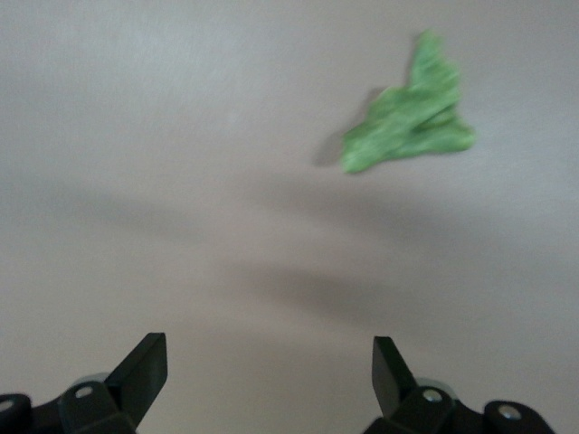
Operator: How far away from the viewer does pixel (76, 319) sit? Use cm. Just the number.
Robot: 34.1
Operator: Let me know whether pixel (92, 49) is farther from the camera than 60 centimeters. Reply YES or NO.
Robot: NO.
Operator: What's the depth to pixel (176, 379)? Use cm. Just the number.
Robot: 36.2
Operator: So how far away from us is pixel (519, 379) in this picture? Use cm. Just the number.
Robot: 37.6
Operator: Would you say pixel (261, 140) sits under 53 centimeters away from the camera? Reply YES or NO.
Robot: YES.
